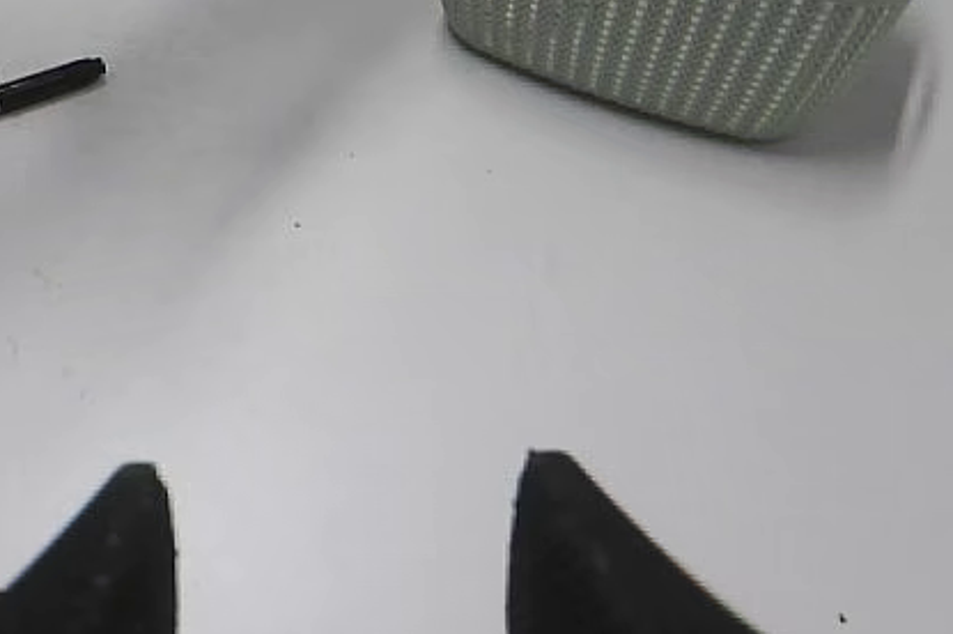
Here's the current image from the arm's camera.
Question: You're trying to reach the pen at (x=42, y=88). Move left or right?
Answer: Left.

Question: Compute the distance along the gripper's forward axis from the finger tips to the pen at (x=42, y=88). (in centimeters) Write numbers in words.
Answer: Thirty-eight centimetres.

